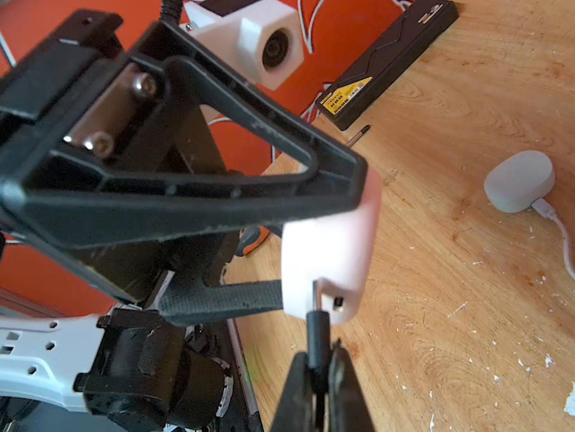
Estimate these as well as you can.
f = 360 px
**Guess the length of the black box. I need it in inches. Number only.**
10.0

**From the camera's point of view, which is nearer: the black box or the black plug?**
black plug

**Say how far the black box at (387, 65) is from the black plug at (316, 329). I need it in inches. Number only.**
20.0

